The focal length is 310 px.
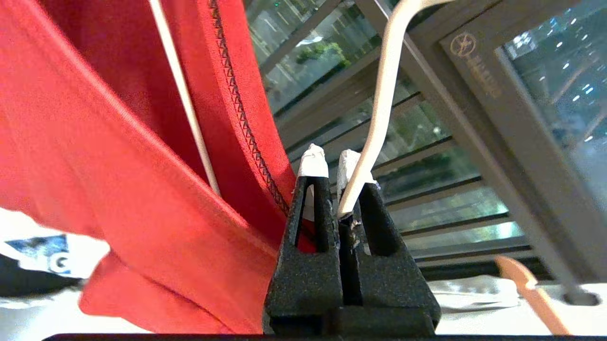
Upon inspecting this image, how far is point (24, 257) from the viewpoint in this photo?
0.577 metres

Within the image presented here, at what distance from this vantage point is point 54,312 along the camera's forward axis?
2.040ft

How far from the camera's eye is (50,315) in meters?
0.617

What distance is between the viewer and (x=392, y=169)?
816mm

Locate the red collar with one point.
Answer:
(118, 190)

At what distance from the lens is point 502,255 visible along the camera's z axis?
81.4cm

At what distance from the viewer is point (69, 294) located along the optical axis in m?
0.623

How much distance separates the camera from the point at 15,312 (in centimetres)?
59.0
